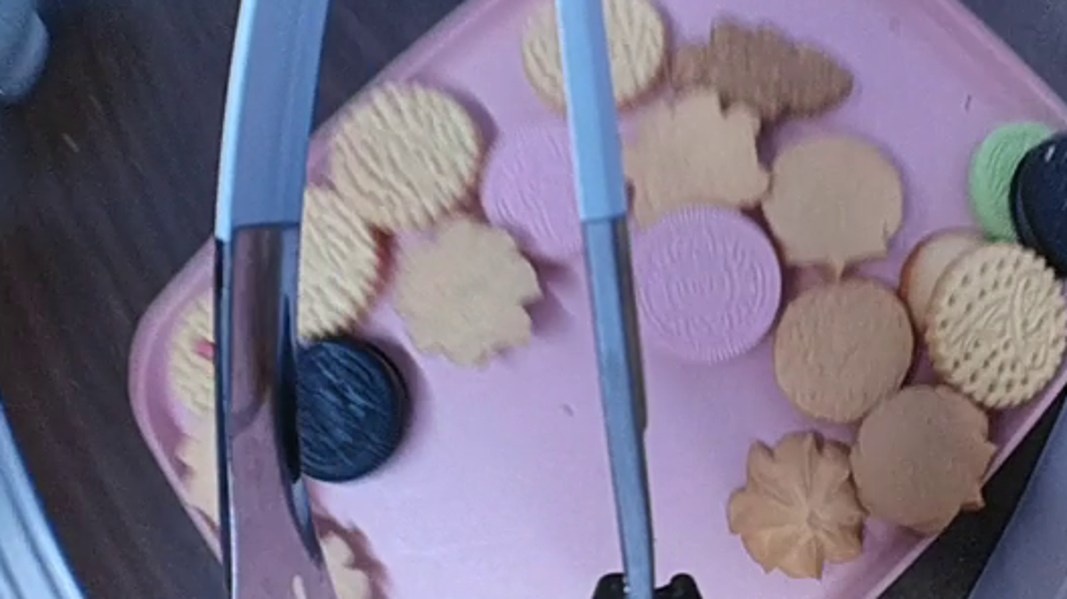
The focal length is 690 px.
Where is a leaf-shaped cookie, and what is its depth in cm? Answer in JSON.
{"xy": [693, 156], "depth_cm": 19.8}
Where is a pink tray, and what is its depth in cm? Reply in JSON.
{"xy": [486, 521], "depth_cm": 18.9}
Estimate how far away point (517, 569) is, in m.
0.185
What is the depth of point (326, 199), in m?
0.204
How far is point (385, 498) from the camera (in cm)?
19.1
